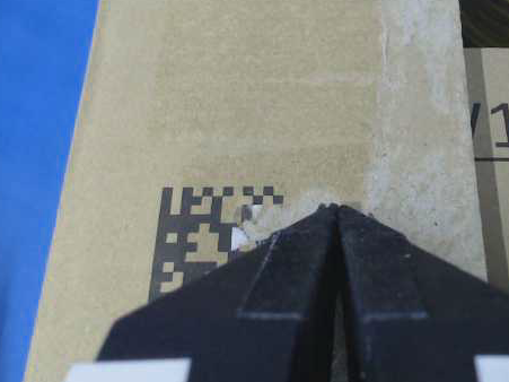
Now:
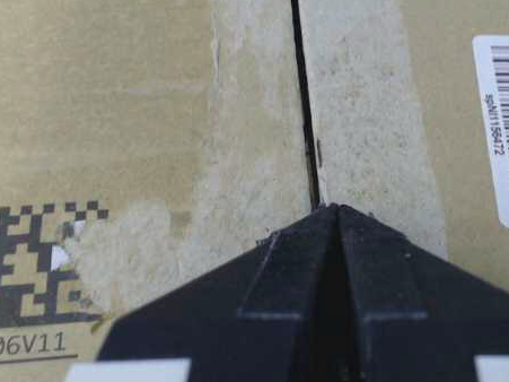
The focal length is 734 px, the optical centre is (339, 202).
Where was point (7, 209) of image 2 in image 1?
[190, 190]
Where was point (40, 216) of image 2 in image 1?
[220, 198]
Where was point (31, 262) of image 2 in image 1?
[212, 241]
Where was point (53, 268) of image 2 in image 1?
[233, 248]
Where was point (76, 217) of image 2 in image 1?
[253, 201]
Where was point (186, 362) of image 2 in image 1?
on the gripper
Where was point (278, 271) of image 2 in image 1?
on the gripper
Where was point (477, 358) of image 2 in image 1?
on the gripper
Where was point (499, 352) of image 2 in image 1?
on the gripper
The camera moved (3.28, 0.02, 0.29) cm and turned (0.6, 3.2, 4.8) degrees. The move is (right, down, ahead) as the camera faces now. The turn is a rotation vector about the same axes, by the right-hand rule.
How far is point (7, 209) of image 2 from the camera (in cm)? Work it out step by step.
Same point in image 1: (190, 190)
Lens distortion: small
Corrected for the turn = (190, 190) rotated by (-0.6, -3.2, -4.8) degrees = (147, 212)
Disparity in x = 147 - 7 = 140 px
Pixels from centre = 147 - 339 = -192 px
Depth = (focal length * move right - pixels from centre * move ahead) / disparity = (734 * 3.28 - (-192) * 0.29) / 140 = (2407.52 - (-55.68)) / 140 = 2463.2 / 140 = 17.6 cm
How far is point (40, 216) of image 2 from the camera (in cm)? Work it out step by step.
Same point in image 1: (220, 198)
Lens distortion: small
Corrected for the turn = (220, 198) rotated by (-0.6, -3.2, -4.8) degrees = (178, 217)
Disparity in x = 178 - 40 = 138 px
Pixels from centre = 178 - 339 = -161 px
Depth = (focal length * move right - pixels from centre * move ahead) / disparity = (734 * 3.28 - (-161) * 0.29) / 138 = (2407.52 - (-46.69)) / 138 = 2454.21 / 138 = 17.8 cm
